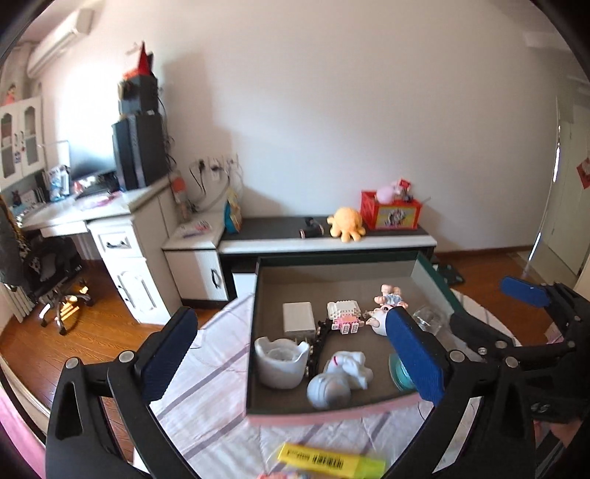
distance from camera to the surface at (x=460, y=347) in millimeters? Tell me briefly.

Roughly 223 mm from the viewpoint.

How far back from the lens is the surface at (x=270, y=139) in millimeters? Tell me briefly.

1165 mm or so.

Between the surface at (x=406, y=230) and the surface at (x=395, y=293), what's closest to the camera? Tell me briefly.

The surface at (x=395, y=293), it seems.

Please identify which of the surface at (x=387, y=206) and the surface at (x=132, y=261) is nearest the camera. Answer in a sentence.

The surface at (x=132, y=261) is in front.

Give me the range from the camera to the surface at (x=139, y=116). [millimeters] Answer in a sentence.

The depth is 766 mm.

